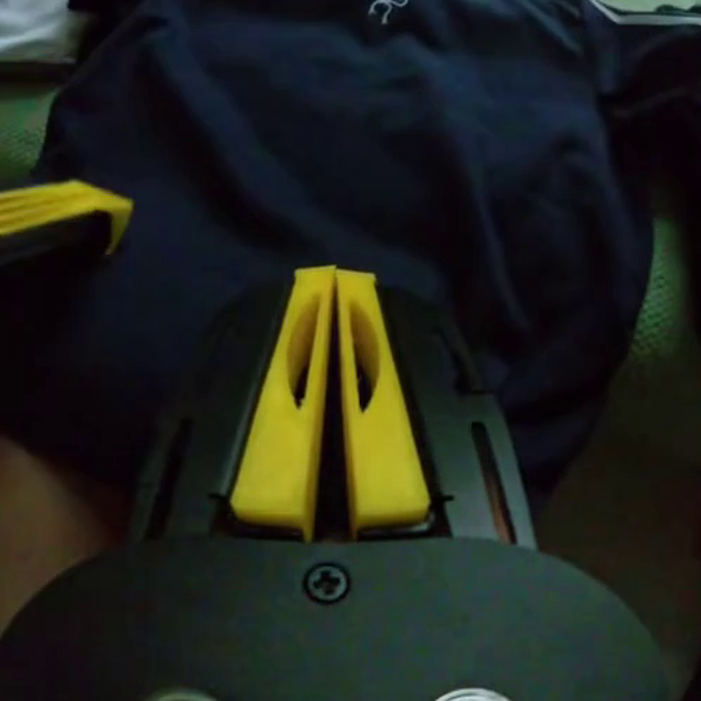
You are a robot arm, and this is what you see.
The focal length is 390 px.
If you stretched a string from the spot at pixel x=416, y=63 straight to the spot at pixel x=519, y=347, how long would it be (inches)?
8.8 inches
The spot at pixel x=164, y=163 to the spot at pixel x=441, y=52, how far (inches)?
9.3 inches
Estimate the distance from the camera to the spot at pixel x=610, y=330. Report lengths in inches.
8.2 inches
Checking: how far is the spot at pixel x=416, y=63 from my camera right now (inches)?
9.7 inches
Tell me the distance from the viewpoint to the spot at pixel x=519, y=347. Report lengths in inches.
8.8 inches
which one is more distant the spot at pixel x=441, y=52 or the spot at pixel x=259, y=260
The spot at pixel x=441, y=52
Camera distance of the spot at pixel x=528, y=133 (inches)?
9.4 inches
